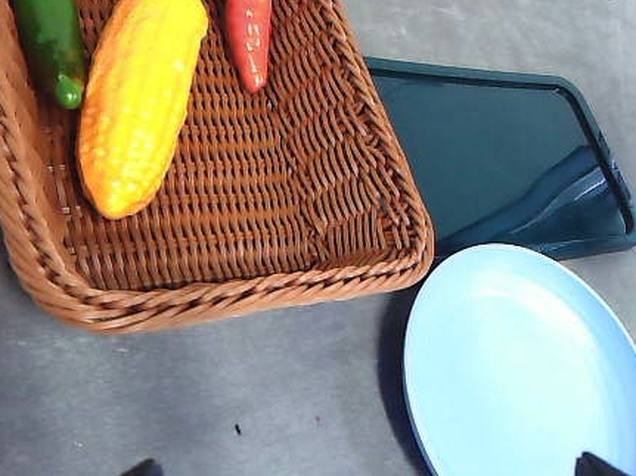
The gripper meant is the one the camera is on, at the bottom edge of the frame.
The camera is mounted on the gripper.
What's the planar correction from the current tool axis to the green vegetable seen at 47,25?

Aligning the claw with the green vegetable seen at 47,25 in the gripper's frame takes 153mm to the left and 87mm up.

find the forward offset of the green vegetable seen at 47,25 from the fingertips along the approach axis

Along the tool axis, the green vegetable seen at 47,25 sits beyond the tool tip by 240mm.

